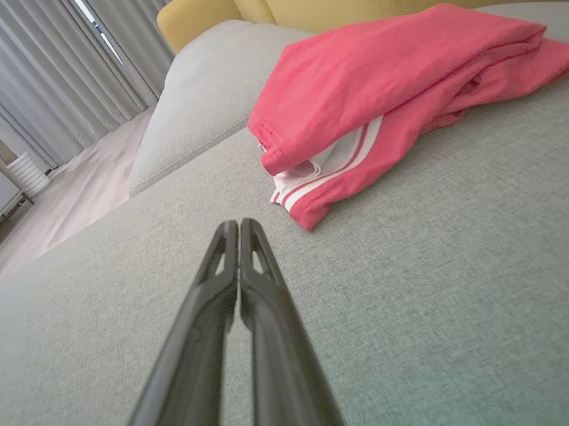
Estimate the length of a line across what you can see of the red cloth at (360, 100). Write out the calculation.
Real span ≈ 19.2 cm
Opposite edges: (262, 160), (500, 16)
Span in the image = √((500 - 262)² + (160 - 16)²) = 278 px
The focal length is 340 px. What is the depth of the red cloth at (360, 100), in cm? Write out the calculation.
Depth = focal length × real span / span in the image = 340 × 19.2 / 278 = 23.5 cm
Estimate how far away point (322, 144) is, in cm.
23.6
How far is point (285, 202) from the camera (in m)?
0.24
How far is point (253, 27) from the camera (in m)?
1.35
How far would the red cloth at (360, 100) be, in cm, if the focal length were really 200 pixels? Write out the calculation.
Depth = focal length × real span / span in the image = 200 × 19.2 / 278 = 13.8 cm
